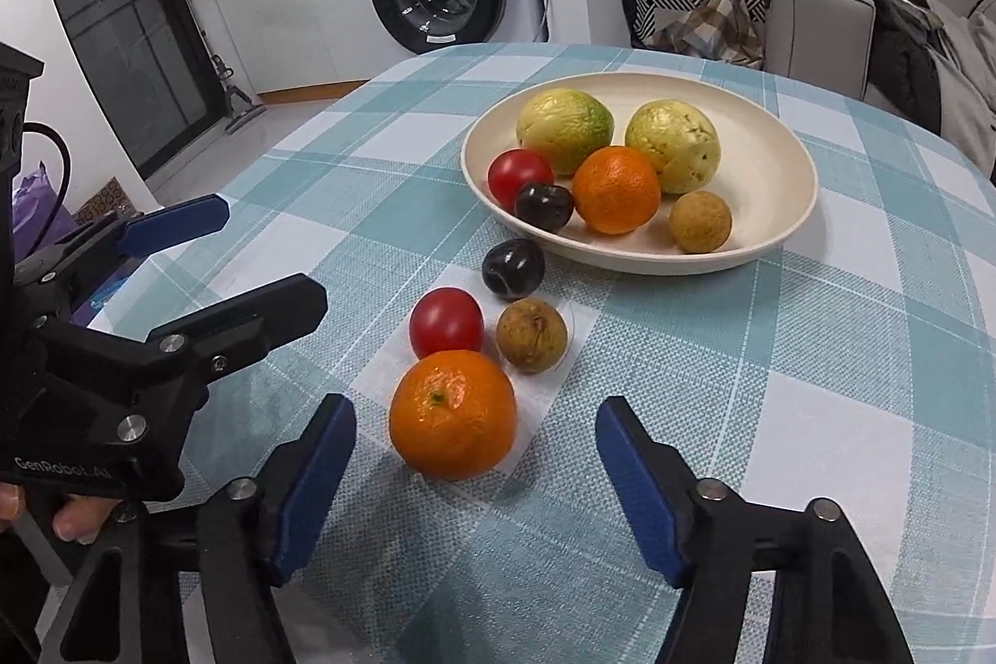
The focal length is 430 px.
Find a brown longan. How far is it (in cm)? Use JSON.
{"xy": [533, 335], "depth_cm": 14.1}
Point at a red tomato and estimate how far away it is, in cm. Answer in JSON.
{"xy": [446, 323], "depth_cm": 14.7}
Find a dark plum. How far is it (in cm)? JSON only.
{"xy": [514, 269], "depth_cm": 16.8}
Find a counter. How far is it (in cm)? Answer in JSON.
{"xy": [803, 443], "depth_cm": 11.1}
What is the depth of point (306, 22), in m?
1.471
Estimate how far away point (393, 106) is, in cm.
36.9
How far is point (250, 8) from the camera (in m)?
1.531
